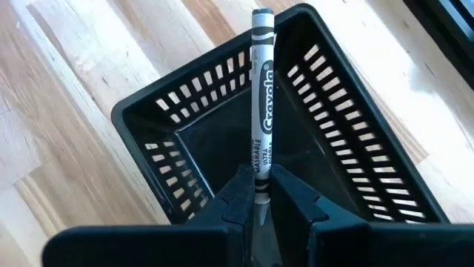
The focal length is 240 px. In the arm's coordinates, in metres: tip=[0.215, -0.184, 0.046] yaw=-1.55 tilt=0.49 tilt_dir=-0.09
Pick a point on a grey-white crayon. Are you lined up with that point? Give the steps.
Grey-white crayon: at (262, 104)
Where the gripper would land: (251, 171)
Offset right in the image ~ -0.004 m
Offset up in the image ~ 0.026 m
Image right, in the arm's axes = (cos(yaw), sin(yaw)) = (cos(-1.55), sin(-1.55)) = (0.021, -1.000)
Image up, in the arm's axes = (-sin(yaw), cos(yaw)) = (1.000, 0.021)
Move = offset right * image right + offset up * image up = -0.004 * (0.021, -1.000) + 0.026 * (1.000, 0.021) = (0.026, 0.005) m
Goal = tip + move = (0.215, -0.184) + (0.026, 0.005) = (0.241, -0.179) m
Length of the move = sqrt(0.026**2 + 0.005**2) = 0.026 m
Lined up (within 0.02 m)? 0.026 >= 0.02, so no
